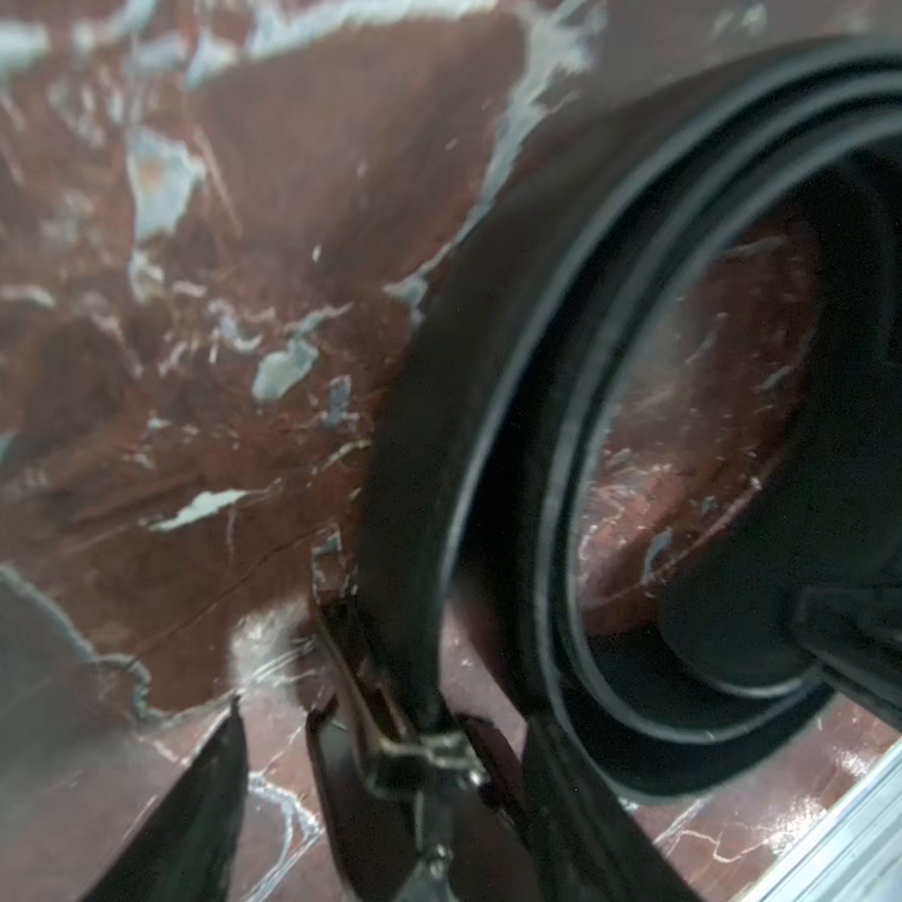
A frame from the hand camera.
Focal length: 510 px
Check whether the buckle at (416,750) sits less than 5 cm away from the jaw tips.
Yes.
